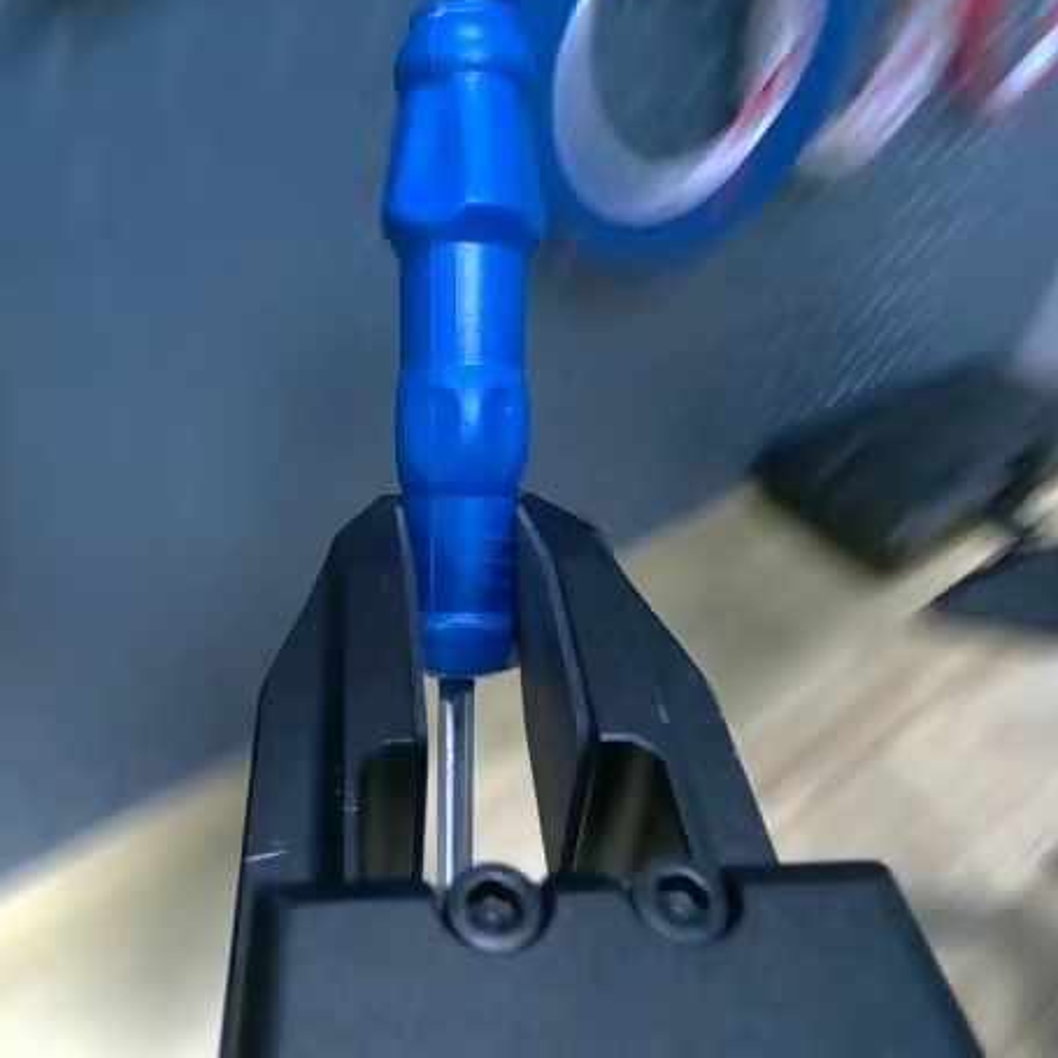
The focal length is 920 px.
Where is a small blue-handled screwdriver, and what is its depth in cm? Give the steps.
Position in the image: (466, 291)
Edge pixels: (398, 438), (529, 438)
Apparent size = 529 - 398 = 131 px
Actual size ≈ 1.7 cm
Depth = focal length · actual size / apparent size = 920 · 1.7 / 131 = 11.9 cm
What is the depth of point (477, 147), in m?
0.12
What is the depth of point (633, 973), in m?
0.06
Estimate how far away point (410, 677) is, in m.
0.09
